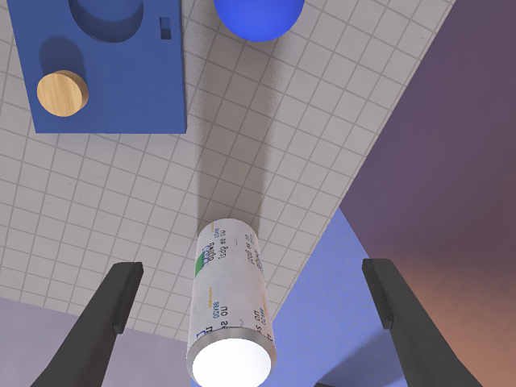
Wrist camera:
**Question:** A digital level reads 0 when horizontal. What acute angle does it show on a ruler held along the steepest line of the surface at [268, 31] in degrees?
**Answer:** 50°

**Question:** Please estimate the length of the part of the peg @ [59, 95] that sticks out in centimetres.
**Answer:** 1.4 cm

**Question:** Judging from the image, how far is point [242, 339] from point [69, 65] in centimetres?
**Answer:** 20.4 cm

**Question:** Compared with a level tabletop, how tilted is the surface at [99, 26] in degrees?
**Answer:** 0°

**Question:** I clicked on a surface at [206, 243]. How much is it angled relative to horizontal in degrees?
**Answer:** 90°

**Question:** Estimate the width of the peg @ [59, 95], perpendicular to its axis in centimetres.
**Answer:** 2.7 cm

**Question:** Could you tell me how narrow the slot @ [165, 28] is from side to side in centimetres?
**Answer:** 0.7 cm

